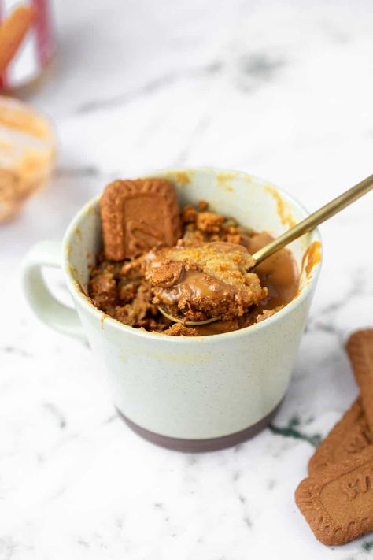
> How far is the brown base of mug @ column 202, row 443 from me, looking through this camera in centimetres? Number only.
42.2
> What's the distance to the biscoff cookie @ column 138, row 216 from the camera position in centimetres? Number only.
43.8
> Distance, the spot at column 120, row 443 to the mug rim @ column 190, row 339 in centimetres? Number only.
7.7
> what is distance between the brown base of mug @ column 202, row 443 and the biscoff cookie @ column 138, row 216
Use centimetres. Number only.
8.9
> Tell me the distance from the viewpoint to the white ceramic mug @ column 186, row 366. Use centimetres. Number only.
38.3
